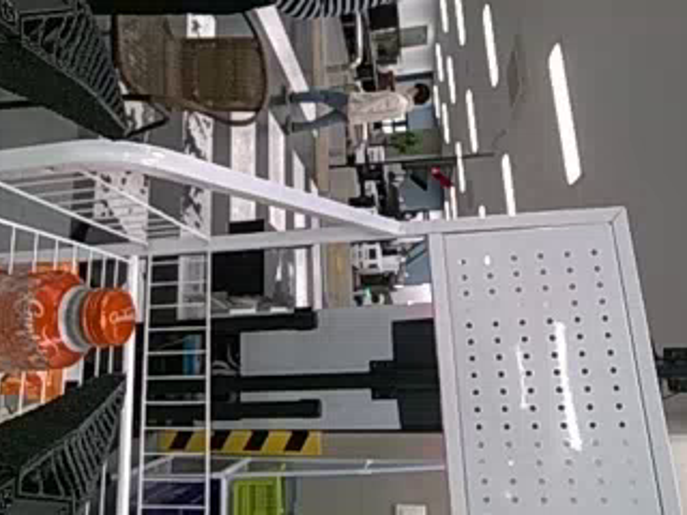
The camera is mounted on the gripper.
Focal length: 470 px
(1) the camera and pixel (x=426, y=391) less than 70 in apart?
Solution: yes
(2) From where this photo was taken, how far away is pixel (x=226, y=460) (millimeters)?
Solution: 2010 mm
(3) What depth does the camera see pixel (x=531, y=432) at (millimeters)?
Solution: 443 mm
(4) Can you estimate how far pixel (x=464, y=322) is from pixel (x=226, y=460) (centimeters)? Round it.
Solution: 186 cm
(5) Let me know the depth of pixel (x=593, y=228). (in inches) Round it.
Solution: 19 in
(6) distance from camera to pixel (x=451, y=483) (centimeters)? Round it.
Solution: 44 cm
